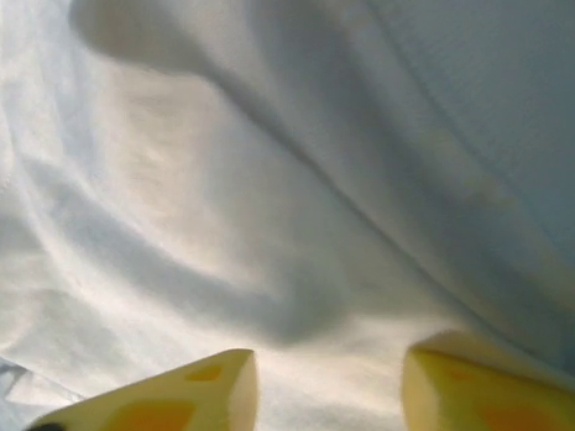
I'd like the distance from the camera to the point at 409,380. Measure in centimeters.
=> Estimated at 9.1 centimeters.
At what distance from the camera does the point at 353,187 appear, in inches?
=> About 3.2 inches from the camera.
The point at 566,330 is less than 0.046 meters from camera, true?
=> no
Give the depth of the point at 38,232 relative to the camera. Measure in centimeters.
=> Roughly 17.4 centimeters.
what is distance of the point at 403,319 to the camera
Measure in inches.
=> Estimated at 3.4 inches.
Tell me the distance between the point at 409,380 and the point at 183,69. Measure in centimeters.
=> Close to 7.5 centimeters.
